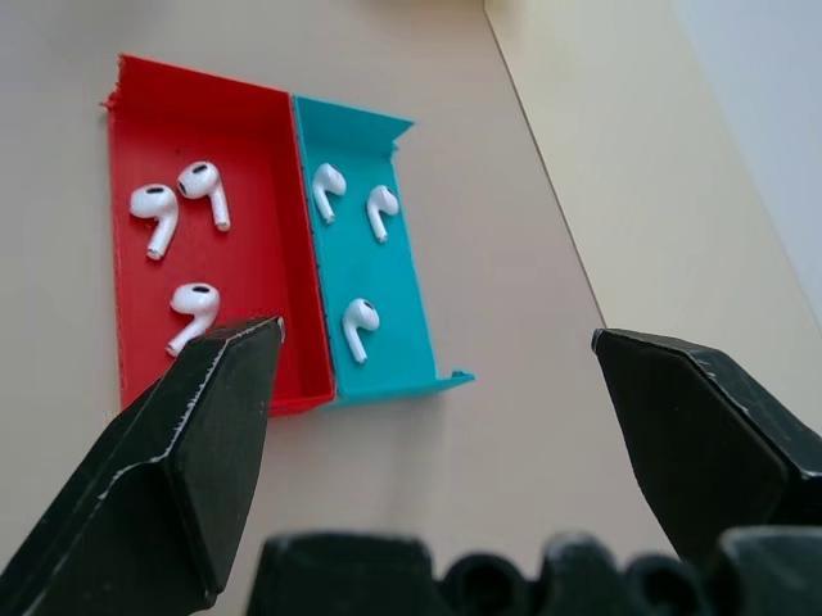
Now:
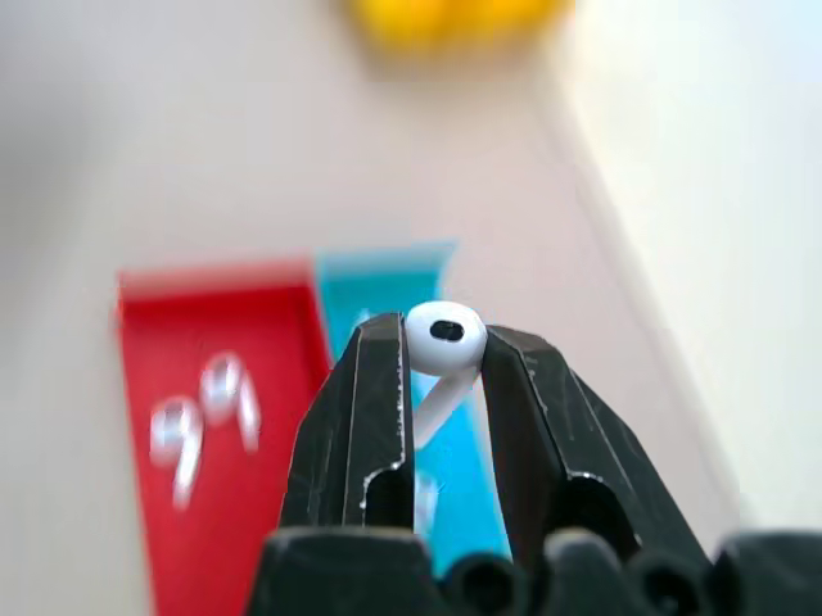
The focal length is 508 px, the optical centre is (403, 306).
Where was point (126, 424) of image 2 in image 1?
[109, 196]
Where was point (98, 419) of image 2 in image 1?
[83, 186]
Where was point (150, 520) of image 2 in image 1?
[124, 276]
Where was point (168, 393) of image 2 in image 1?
[150, 181]
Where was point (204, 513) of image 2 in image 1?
[173, 282]
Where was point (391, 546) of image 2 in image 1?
on the gripper
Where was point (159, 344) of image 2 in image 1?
[145, 142]
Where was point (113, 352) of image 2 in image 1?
[102, 138]
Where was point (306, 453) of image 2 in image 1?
on the gripper
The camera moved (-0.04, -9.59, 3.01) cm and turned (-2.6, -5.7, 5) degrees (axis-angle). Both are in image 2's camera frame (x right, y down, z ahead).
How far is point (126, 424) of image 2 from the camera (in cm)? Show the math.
Match in image 1: (109, 196)
Lens distortion: small
Without the rotation = (109, 196) rotated by (2.6, 5.7, -5) degrees = (162, 201)
Shift in y = 201 - 424 = -223 px
Pixels from centre = 201 - 306 = -105 px
Depth = (focal length * move down - pixels from centre * move ahead) / shift = (508 * (-9.59) - (-105) * 3.01) / (-223) = (-4871.72 - (-316.05)) / (-223) = -4555.67 / (-223) = 20.4 cm
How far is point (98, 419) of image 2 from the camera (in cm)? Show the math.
Match in image 1: (83, 186)
Lens distortion: small
Without the rotation = (83, 186) rotated by (2.6, 5.7, -5) degrees = (137, 194)
Shift in y = 194 - 419 = -225 px
Pixels from centre = 194 - 306 = -112 px
Depth = (focal length * move down - pixels from centre * move ahead) / shift = (508 * (-9.59) - (-112) * 3.01) / (-225) = (-4871.72 - (-337.12)) / (-225) = -4534.6 / (-225) = 20.2 cm
